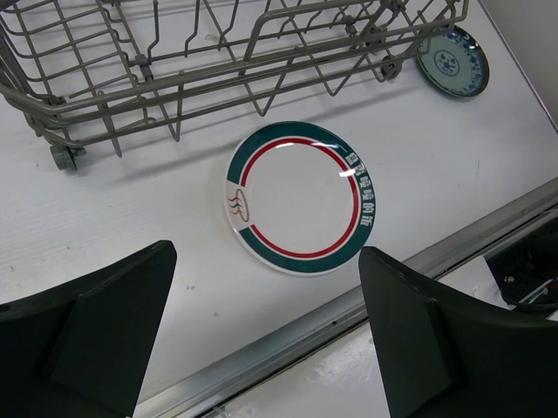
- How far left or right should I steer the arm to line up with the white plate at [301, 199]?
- 1.3 in to the right
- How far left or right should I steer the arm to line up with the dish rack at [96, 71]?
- 8.2 in to the left
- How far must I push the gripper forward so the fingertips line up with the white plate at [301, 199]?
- 8.2 in
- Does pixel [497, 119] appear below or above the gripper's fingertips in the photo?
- above
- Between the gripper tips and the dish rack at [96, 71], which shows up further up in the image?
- the dish rack at [96, 71]
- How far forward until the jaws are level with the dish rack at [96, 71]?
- 11.5 in
